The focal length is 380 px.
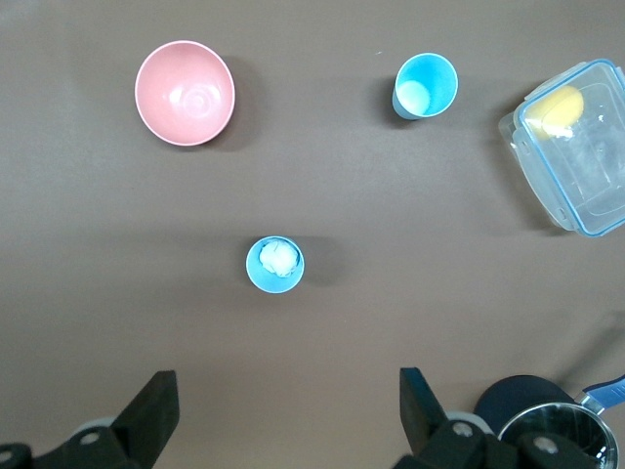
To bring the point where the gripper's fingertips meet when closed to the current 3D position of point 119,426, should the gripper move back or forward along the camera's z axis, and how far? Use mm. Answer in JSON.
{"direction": "back", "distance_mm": 51}

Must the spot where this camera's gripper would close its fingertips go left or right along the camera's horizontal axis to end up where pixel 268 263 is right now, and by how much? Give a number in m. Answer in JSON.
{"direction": "left", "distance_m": 0.060}

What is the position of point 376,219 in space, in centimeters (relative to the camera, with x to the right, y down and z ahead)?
(9.2, -2.5, 56.9)

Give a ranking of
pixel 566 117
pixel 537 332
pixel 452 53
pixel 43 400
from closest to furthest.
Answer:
pixel 566 117 → pixel 452 53 → pixel 537 332 → pixel 43 400

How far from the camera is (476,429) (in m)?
0.102

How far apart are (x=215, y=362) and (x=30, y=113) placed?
47.2 cm

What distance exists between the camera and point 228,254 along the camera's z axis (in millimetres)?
582

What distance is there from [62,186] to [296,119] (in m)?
0.374

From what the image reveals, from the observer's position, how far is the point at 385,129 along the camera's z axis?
55.2cm

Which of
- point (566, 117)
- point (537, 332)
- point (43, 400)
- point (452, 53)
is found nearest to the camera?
point (566, 117)

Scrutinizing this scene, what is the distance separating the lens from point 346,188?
0.564 m

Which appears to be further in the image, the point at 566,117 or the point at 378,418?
the point at 378,418

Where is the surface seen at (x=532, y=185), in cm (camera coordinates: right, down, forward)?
(30.7, -7.2, 52.9)

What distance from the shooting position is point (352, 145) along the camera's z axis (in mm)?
556

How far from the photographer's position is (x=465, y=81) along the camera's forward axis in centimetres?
54.0

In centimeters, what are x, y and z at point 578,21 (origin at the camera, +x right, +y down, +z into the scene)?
(37.0, -30.0, 52.6)

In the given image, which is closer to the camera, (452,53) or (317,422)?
(452,53)

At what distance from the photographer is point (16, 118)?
56.3 centimetres

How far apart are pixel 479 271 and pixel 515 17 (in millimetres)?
366

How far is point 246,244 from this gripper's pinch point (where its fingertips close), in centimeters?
42.8

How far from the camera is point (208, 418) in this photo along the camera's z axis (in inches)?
24.31

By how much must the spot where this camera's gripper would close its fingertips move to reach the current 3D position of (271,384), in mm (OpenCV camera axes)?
(-58, 179, 443)

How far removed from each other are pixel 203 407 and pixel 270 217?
1.094ft

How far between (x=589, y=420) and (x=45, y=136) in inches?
34.81

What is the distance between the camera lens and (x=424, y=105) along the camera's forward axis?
1.756 feet

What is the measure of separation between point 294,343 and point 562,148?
476 millimetres
